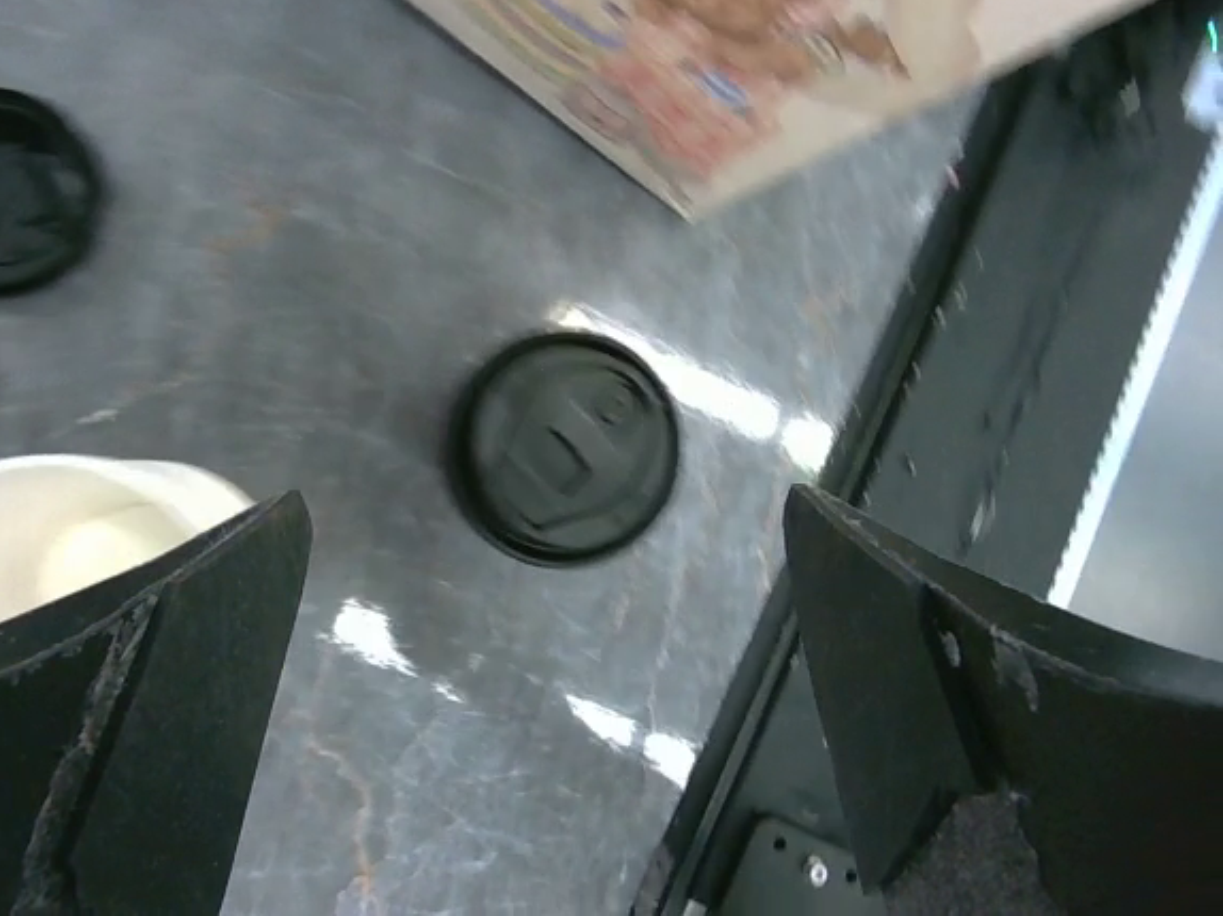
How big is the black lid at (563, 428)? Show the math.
Physical span ≈ 8.3 cm
Endpoints: (563, 333), (563, 565)
Span in pixels = 565 - 333 = 232 px
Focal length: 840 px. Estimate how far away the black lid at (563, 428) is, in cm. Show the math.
Depth = focal length * physical span / span in pixels = 840 * 8.3 / 232 = 30.1 cm
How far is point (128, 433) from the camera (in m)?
0.370
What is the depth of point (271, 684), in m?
0.132
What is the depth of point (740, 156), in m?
0.342
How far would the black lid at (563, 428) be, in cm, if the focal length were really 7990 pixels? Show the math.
Depth = focal length * physical span / span in pixels = 7990 * 8.3 / 232 = 285.8 cm
